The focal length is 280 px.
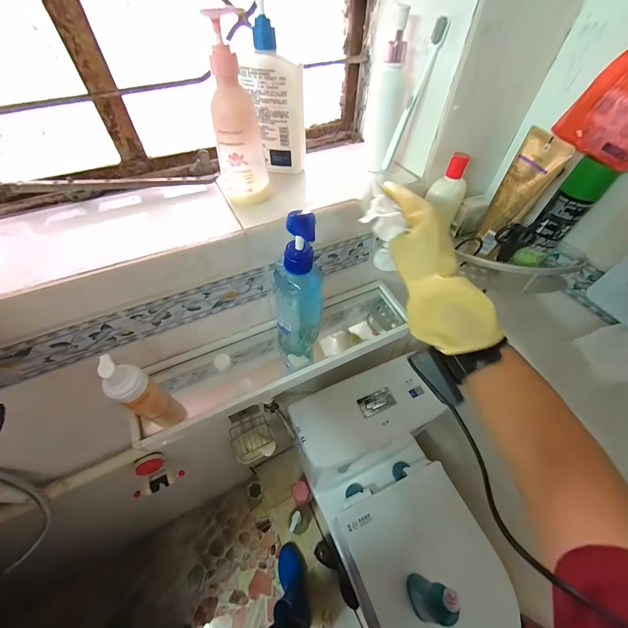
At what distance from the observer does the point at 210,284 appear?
0.404 metres

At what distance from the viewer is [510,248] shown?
0.445 metres

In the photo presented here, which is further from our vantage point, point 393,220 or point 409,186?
point 409,186

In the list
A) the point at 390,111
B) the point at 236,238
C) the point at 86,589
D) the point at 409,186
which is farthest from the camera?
the point at 86,589

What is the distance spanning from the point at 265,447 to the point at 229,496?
75.2 cm

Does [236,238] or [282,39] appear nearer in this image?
[236,238]

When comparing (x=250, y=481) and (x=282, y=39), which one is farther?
(x=250, y=481)

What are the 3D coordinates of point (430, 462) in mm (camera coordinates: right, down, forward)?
(363, 463, 884)

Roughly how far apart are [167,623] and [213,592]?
0.177 metres

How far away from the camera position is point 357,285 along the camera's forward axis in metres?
0.577

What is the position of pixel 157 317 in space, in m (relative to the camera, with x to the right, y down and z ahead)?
(-0.224, 0.005, 0.406)

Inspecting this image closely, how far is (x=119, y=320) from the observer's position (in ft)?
1.248

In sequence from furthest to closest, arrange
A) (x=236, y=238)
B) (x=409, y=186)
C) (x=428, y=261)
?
1. (x=409, y=186)
2. (x=236, y=238)
3. (x=428, y=261)

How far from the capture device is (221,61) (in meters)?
0.302

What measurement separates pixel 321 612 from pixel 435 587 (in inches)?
23.81

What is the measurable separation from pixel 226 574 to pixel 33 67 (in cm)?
159.1

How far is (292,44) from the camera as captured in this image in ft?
1.493

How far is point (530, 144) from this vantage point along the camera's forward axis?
0.388m

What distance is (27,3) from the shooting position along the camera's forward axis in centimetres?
30.5

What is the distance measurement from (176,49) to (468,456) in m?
1.064

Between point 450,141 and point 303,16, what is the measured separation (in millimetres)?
297

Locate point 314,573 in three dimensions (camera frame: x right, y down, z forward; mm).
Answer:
(3, 977, 1065)

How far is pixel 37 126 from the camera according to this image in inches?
14.59
